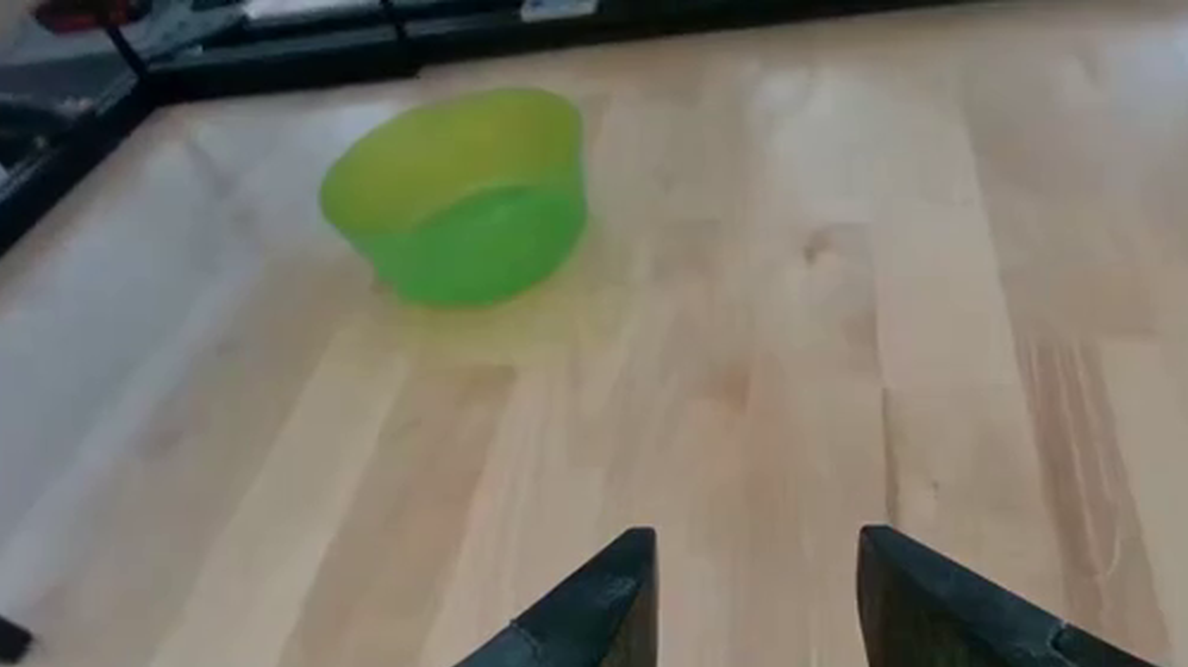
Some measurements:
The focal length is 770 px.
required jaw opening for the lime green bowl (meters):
0.114
